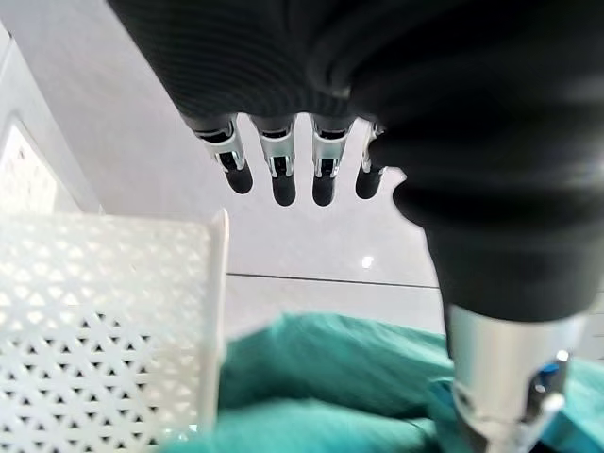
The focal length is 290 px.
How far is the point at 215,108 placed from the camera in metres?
0.074

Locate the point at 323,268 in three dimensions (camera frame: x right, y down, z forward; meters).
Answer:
(0.039, 0.070, 0.819)

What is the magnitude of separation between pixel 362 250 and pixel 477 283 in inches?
32.70

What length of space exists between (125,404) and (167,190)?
0.573m

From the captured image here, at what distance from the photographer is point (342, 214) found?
873mm

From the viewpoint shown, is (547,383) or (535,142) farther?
(547,383)

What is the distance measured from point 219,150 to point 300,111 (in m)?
0.072

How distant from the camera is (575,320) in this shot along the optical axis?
0.212ft

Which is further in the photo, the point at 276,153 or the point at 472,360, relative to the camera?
the point at 276,153

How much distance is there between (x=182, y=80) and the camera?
0.066 m

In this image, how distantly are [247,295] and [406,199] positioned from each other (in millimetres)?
687

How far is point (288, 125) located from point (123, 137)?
0.689 m

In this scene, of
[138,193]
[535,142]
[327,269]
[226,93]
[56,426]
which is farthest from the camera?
[327,269]

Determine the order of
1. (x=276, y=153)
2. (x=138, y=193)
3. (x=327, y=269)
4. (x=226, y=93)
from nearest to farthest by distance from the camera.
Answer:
1. (x=226, y=93)
2. (x=276, y=153)
3. (x=138, y=193)
4. (x=327, y=269)

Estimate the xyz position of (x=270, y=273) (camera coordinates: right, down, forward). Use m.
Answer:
(-0.100, 0.076, 0.751)

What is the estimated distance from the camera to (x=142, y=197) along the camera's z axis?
644 mm

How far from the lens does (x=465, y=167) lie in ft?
0.163

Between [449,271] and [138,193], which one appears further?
[138,193]

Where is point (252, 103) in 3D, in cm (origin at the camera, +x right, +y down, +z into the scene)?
(-1.4, -3.4, 7.1)

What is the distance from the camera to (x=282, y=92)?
66 mm

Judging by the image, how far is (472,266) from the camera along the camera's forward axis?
0.208 feet

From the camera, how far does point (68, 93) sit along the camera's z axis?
606 millimetres
